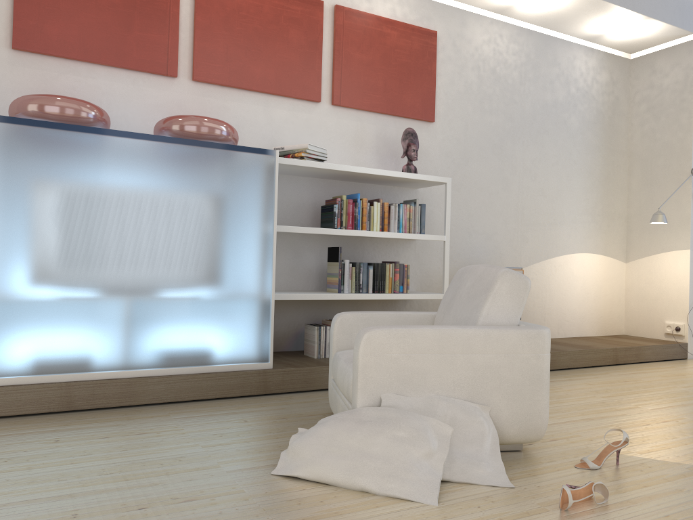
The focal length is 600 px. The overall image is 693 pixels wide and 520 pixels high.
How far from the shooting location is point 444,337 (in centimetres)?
259

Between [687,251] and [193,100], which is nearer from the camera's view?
[193,100]

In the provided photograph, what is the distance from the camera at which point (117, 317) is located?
3.37 meters

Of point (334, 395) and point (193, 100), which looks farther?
point (193, 100)

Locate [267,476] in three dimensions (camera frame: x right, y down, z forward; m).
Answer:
(-0.31, 0.85, 2.35)

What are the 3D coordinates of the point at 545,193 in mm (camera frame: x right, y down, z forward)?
(1970, -661, 5953)

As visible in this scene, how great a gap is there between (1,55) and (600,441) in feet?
13.3

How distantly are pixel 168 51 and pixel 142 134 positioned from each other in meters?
1.00

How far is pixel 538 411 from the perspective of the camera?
2.67 metres

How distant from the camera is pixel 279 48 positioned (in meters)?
4.53

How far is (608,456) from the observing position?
2594 mm

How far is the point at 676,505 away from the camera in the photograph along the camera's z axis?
2.18 meters

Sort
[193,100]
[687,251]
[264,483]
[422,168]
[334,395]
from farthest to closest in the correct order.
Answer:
1. [687,251]
2. [422,168]
3. [193,100]
4. [334,395]
5. [264,483]

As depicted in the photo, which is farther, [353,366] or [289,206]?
[289,206]

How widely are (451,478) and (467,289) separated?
100 cm

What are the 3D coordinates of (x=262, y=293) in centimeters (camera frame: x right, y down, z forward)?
(-53, 21, 379)

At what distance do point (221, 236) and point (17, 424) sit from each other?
4.81 feet

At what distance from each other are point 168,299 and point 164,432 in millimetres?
861

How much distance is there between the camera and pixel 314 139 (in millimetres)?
4716

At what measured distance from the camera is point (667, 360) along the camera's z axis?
5.83 metres

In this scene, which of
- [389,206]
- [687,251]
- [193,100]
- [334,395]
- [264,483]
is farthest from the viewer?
[687,251]

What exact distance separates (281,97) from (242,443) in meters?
2.76

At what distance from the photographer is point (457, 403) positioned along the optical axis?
2559 mm
